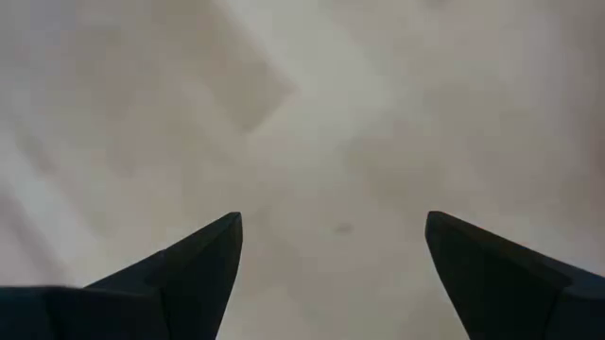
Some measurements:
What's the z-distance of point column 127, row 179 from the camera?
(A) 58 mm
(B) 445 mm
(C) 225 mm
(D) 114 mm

(C)

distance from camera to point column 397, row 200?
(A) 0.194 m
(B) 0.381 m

(A)

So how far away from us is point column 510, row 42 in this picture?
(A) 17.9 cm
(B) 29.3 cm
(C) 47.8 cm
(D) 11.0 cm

(A)

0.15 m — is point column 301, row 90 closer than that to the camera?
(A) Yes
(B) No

(B)

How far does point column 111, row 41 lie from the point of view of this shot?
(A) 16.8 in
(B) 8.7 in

(B)

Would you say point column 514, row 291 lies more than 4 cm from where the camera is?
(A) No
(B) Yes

(B)

